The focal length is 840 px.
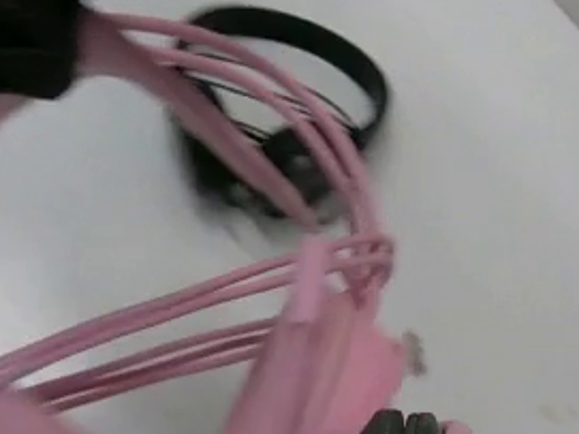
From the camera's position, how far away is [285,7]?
66.8cm

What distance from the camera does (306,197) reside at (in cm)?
55.6

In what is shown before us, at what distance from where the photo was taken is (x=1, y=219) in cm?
55.1

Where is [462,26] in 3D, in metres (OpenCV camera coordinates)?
(0.141, -0.154, 0.688)

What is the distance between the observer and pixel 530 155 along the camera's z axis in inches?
25.01

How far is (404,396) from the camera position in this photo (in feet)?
1.72

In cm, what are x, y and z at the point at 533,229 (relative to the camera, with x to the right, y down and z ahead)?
(17.9, 0.8, 60.2)

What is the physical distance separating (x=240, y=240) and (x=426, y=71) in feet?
0.69

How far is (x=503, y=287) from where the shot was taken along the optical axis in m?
0.57

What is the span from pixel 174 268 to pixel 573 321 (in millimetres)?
274

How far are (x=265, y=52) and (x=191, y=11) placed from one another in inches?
2.44

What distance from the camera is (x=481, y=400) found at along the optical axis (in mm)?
530

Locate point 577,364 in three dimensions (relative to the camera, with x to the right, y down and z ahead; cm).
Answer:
(19.9, 10.1, 55.2)

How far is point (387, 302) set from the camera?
557 millimetres

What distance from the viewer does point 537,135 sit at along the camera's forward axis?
64.5 cm

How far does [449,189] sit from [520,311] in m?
0.10

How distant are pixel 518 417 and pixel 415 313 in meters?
0.10

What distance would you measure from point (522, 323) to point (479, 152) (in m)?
0.14
